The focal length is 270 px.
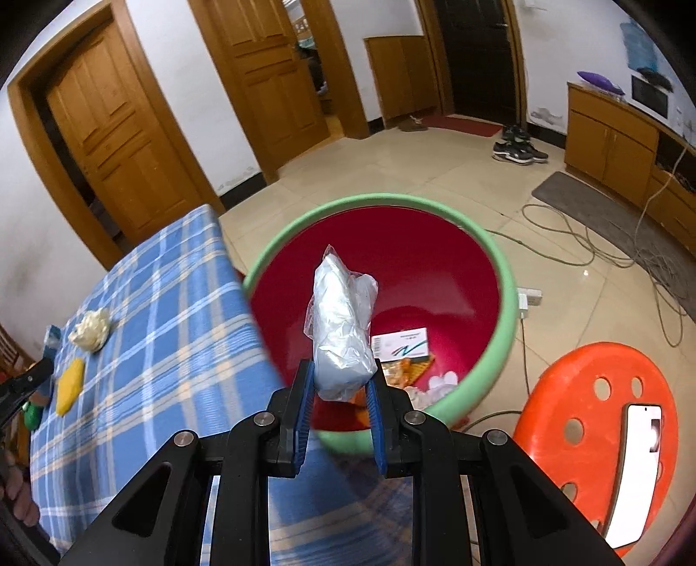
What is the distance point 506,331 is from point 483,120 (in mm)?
2659

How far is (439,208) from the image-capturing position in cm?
23.2

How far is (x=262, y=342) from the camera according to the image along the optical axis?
183 mm

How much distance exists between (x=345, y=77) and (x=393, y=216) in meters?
2.118

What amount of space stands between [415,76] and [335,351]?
107.01 inches

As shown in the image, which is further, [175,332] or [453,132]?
[453,132]

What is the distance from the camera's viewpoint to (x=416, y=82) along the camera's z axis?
1810mm

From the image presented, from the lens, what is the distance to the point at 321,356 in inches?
4.31

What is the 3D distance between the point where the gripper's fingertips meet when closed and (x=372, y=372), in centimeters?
2.9

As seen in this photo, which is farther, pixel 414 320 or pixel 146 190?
pixel 146 190

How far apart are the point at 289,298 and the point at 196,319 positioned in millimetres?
118

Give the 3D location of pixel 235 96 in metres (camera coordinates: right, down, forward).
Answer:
(-0.693, -1.311, 1.291)

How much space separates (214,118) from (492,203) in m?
1.685

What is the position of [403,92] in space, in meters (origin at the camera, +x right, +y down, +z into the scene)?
(0.544, -1.834, 1.844)

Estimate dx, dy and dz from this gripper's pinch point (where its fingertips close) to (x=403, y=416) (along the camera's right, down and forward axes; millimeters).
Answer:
(18, 1, -51)

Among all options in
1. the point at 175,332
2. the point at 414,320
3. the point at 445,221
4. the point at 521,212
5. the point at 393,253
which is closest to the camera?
the point at 175,332

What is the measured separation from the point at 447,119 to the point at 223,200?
2084mm

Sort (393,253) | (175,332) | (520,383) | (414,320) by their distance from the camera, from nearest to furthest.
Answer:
(175,332)
(393,253)
(414,320)
(520,383)

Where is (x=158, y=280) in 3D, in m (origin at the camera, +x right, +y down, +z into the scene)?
(-0.228, -0.022, 0.278)

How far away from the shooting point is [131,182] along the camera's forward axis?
4.638 feet

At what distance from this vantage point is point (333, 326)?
117 mm

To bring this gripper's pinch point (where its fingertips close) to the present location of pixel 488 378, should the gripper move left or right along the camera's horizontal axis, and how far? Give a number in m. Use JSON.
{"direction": "right", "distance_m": 0.080}

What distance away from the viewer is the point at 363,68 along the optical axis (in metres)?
1.570

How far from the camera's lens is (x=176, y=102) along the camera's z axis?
1080 mm

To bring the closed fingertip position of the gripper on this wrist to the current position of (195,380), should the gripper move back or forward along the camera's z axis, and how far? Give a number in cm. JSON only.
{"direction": "forward", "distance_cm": 4.0}

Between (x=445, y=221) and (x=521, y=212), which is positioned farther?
(x=521, y=212)

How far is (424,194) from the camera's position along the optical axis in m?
1.213
